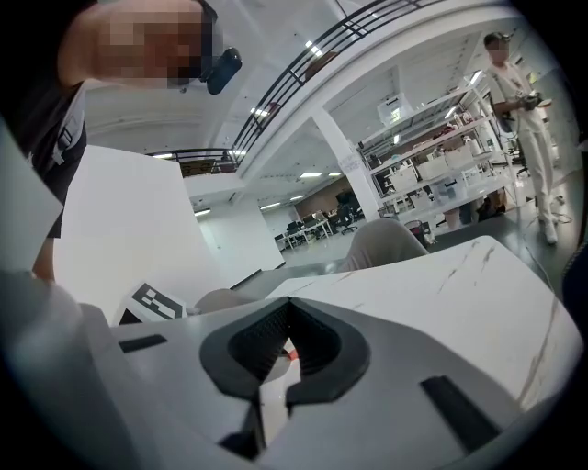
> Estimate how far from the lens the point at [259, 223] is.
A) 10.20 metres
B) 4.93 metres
B) 4.93 metres
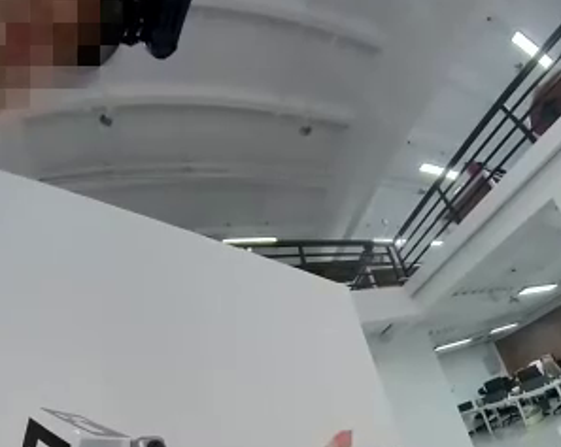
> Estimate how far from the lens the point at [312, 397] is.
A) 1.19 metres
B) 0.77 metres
A) 1.19 metres
